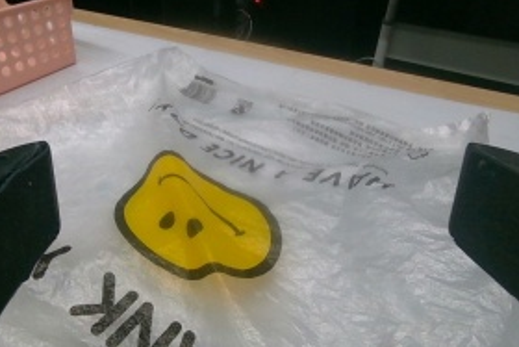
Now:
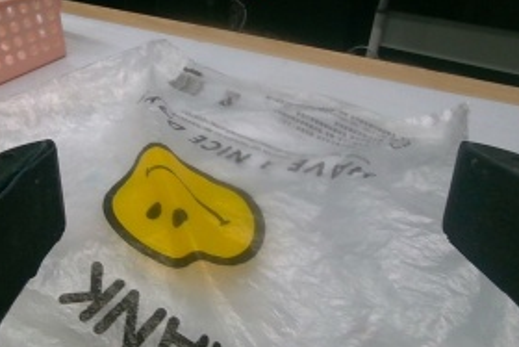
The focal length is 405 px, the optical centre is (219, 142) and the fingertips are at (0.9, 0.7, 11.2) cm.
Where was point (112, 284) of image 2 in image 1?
[124, 296]
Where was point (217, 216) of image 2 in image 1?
[232, 226]
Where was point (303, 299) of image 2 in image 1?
[323, 314]
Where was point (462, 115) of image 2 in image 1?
[481, 126]
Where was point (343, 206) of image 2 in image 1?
[362, 218]
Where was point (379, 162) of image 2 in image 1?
[397, 172]
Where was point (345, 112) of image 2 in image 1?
[360, 121]
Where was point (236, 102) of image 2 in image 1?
[248, 111]
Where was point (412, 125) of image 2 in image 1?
[429, 135]
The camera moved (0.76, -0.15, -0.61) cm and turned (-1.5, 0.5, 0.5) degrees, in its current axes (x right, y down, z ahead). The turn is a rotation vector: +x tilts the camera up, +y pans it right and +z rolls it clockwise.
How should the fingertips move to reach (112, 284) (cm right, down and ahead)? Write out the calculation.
Match in image 1: (124, 296)
Lens distortion: small, but the point shifts too little to triangulate reliably
Depth: about 21.5 cm
Right of the camera = (x - centre x) * depth / focal length = (112 - 219) * 21.5 / 405 = -5.7 cm
Down from the camera = (y - centre y) * depth / focal length = (284 - 142) * 21.5 / 405 = 7.5 cm
From the fingertips = (right, down, depth) - fingertips = (-5.7, 7.5, 21.5) - (0.9, 0.7, 11.2) = (-6.6, 6.8, 10.3) cm
If I closed now, would that point be between the fingertips? no
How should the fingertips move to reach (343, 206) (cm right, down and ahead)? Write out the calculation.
Match in image 1: (362, 218)
Lens distortion: small
Without the rotation = (362, 218) rotated by (1.5, -0.5, -0.5) degrees = (358, 206)
Disparity in x = 358 - 343 = 15 px
Pixels from centre = 358 - 219 = 139 px
Depth = (focal length * move right - pixels from centre * move ahead) / disparity = (405 * 0.76 - 139 * (-0.61)) / 15 = (307.8 - (-84.79)) / 15 = 392.59 / 15 = 26.2 cm
Right of the camera = (x - centre x) * depth / focal length = (343 - 219) * 26.2 / 405 = 8.0 cm
Down from the camera = (y - centre y) * depth / focal length = (206 - 142) * 26.2 / 405 = 4.1 cm
From the fingertips = (right, down, depth) - fingertips = (8.0, 4.1, 26.2) - (0.9, 0.7, 11.2) = (7.1, 3.4, 15.0) cm
If I closed now, would that point be between the fingertips? no
